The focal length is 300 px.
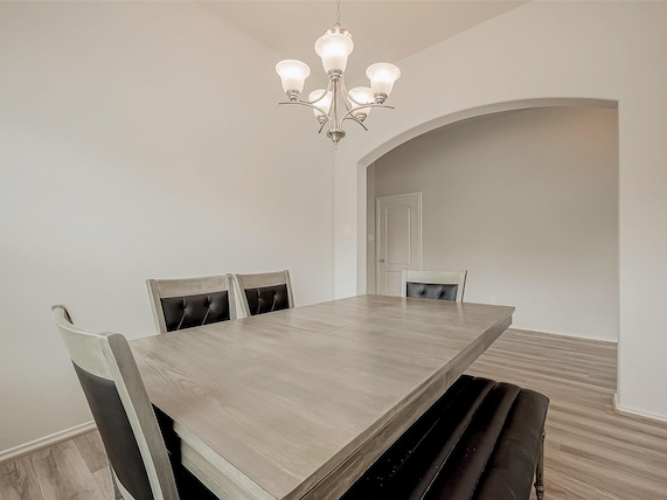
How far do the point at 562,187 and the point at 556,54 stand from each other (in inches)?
83.5

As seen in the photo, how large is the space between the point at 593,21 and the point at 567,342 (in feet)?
10.5

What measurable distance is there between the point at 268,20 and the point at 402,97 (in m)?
1.49

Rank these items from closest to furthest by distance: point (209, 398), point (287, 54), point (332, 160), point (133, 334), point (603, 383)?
1. point (209, 398)
2. point (133, 334)
3. point (603, 383)
4. point (287, 54)
5. point (332, 160)

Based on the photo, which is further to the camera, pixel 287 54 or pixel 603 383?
pixel 287 54

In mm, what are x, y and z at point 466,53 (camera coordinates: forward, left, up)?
(2854, -1208, 1801)

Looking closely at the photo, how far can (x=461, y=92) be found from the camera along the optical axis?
288cm

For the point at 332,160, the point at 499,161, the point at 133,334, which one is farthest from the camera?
the point at 499,161

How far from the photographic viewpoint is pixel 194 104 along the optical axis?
2405mm

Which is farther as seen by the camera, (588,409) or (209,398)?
(588,409)

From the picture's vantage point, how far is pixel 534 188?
4236 millimetres

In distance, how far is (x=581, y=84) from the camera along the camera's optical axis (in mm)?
2358

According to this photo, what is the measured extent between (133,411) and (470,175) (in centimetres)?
507

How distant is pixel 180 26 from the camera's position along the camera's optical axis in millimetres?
2332

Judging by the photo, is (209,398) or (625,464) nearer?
(209,398)

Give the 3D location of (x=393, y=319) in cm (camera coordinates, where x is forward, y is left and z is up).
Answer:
(153, -29, -35)

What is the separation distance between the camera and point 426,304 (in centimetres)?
194

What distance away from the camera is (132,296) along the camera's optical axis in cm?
204

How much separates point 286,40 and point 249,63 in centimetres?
42

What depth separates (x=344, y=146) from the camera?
12.4 ft

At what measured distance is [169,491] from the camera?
0.58 metres

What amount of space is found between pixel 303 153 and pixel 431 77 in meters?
1.49

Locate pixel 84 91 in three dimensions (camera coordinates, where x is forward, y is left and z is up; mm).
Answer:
(1850, 1577, 1001)
